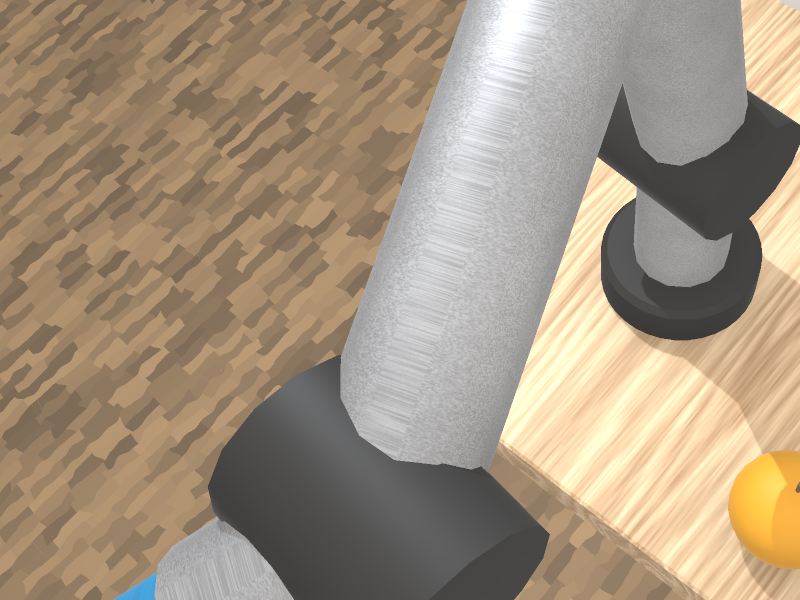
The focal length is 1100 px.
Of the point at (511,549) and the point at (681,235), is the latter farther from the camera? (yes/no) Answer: Yes
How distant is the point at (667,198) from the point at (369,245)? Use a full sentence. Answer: A string stretched from the point at (369,245) to the point at (667,198) would measure 119.9 centimetres.
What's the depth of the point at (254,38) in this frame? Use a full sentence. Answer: The point at (254,38) has a depth from the camera of 202.7 centimetres.
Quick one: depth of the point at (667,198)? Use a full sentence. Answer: From the lens, the point at (667,198) is about 57.6 centimetres away.
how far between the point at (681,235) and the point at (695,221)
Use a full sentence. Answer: A straight line from the point at (681,235) to the point at (695,221) would be 5.4 centimetres long.
